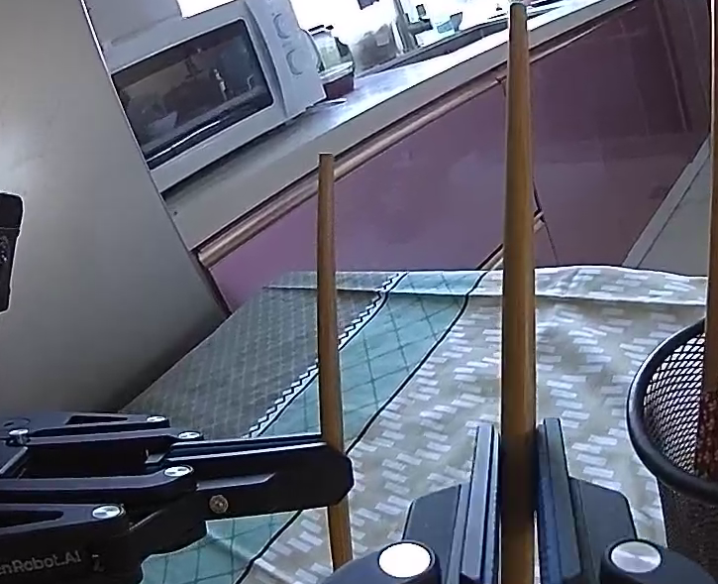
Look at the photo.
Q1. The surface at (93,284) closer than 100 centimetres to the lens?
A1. yes

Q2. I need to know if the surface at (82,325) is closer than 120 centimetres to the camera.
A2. yes

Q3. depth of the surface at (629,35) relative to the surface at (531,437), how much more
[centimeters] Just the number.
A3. 149.9

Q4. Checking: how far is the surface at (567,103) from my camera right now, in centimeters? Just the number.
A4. 135.6

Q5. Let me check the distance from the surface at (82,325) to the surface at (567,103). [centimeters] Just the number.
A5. 120.5

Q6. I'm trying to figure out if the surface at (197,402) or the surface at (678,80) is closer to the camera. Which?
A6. surface at (197,402)

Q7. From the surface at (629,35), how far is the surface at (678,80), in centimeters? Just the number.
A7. 51.0

